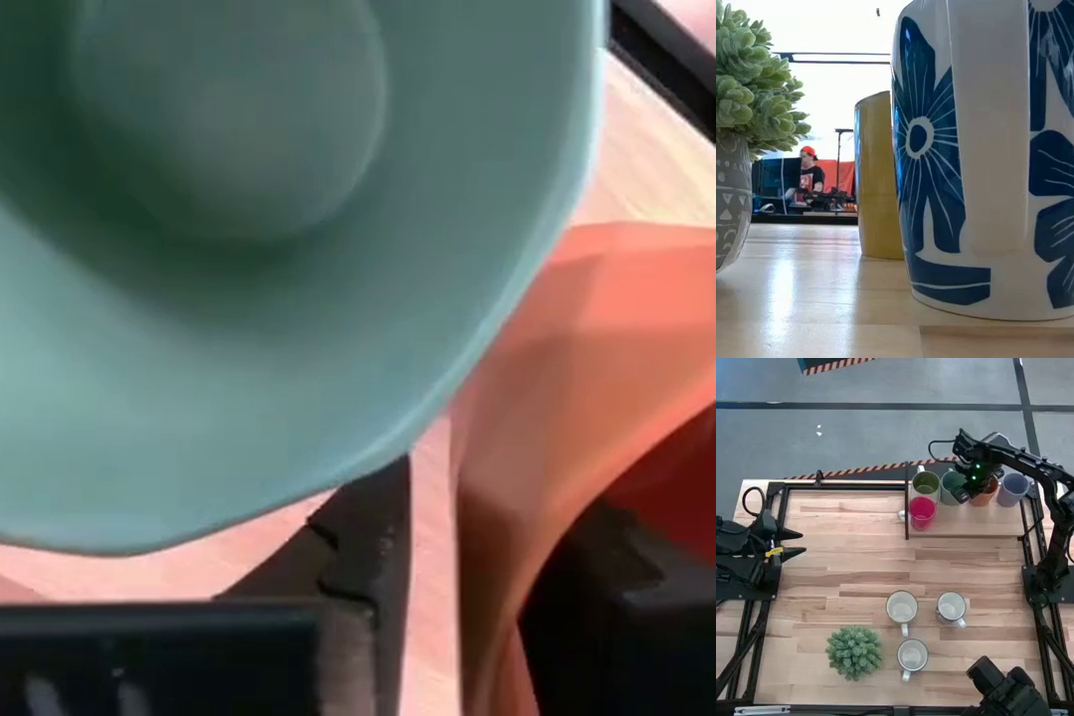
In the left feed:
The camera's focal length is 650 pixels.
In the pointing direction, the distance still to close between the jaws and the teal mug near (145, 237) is 3.1 centimetres.
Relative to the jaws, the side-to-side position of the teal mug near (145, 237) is 6.0 centimetres to the left.
